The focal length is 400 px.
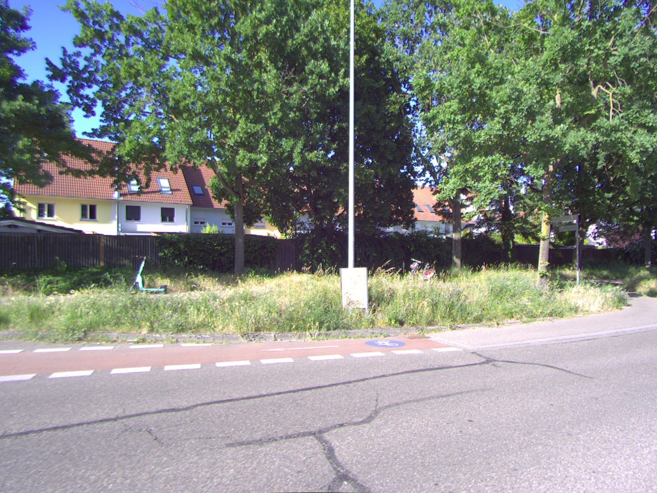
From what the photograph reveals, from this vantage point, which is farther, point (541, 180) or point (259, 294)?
point (541, 180)

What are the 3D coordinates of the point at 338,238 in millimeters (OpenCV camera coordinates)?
(562, -414, 22524)

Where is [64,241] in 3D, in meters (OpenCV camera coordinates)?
(-10.57, -0.20, 15.93)

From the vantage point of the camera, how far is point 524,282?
11.9 metres

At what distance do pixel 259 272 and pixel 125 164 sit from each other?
6.34 metres

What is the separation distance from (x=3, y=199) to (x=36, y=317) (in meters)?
14.5

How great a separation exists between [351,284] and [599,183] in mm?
25615

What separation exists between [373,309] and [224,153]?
26.2ft

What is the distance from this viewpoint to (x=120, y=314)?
7.83 meters

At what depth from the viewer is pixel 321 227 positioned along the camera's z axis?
2286 cm

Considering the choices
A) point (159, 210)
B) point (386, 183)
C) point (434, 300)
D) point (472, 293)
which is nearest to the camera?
point (434, 300)

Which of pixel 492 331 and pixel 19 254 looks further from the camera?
pixel 19 254

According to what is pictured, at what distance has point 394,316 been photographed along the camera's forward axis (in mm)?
9026

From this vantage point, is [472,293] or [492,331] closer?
[492,331]

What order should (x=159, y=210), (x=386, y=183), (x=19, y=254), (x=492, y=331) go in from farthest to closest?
(x=159, y=210) > (x=386, y=183) > (x=19, y=254) > (x=492, y=331)

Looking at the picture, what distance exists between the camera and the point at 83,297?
28.2 ft

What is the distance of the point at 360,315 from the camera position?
28.6 feet

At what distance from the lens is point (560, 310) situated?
10730 millimetres

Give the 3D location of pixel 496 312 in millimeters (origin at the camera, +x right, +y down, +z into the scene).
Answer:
(4039, 1526, 9847)

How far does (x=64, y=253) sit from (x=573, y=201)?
29.6m

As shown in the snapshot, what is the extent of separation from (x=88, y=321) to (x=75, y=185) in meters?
27.9

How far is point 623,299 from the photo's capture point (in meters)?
13.3

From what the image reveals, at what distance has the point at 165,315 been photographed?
7.87 metres
